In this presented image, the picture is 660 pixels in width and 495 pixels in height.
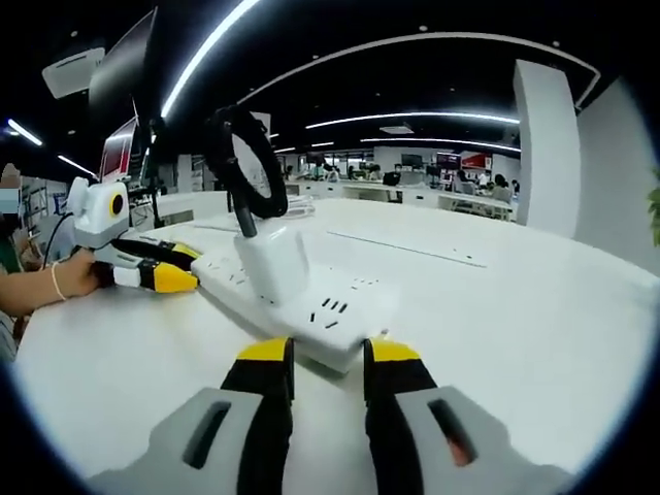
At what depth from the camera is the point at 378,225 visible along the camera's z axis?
503 mm

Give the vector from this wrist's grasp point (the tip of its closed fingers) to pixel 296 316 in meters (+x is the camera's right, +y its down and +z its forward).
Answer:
(-0.032, -0.010, 0.008)

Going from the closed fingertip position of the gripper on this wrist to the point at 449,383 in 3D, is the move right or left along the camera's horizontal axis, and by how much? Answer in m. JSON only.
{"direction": "right", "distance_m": 0.064}

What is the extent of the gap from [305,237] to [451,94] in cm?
421.3

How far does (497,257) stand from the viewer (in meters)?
0.30

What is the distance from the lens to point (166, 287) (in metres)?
0.18

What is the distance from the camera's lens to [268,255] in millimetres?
138

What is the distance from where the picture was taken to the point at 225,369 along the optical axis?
119 millimetres

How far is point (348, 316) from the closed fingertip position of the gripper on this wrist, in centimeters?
1.2

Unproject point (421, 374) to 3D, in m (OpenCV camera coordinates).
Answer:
(0.037, 0.052, 0.071)

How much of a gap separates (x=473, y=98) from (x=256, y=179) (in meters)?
4.65

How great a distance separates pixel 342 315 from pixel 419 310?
0.09 metres

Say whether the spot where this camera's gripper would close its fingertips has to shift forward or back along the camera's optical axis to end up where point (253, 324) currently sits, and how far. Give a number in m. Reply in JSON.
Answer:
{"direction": "forward", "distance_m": 0.035}

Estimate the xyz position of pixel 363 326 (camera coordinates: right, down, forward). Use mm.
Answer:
(21, 50, 127)

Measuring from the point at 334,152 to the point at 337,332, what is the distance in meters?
5.86

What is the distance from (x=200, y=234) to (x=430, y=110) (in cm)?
479.4

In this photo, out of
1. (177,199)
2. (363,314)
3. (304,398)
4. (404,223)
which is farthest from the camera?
(177,199)

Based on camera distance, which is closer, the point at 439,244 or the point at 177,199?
the point at 439,244

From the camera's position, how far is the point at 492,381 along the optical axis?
94 millimetres

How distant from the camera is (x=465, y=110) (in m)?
3.06

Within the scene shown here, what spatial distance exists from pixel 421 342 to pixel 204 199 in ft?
7.19

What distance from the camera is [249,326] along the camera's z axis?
0.16 m

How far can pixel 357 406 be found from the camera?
0.10m

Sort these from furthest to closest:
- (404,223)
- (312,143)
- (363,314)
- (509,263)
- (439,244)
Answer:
1. (312,143)
2. (404,223)
3. (439,244)
4. (509,263)
5. (363,314)

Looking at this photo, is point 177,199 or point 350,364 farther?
point 177,199

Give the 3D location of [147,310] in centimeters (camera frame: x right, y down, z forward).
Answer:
(-18.8, 6.8, 16.0)
